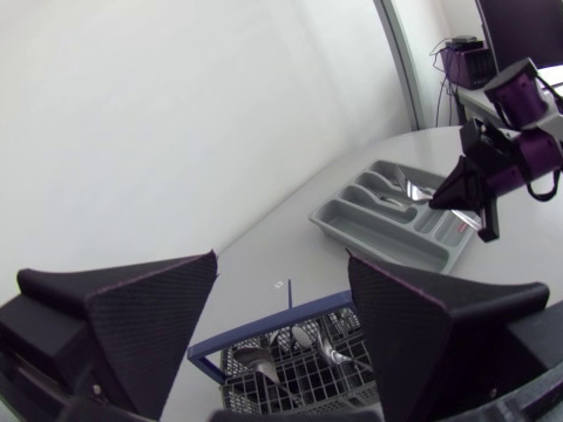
What distance separates the spot at (456, 176) from the camera? Tell me briefly.
Answer: Roughly 27.9 cm.
How far are the spot at (176, 232) and the spot at (413, 36) from each other? Tell me briefly.
Answer: Approximately 152.8 cm.
whether the spot at (387, 383) is farther from the viewer than the spot at (228, 226)
Reply YES or NO.
Answer: NO
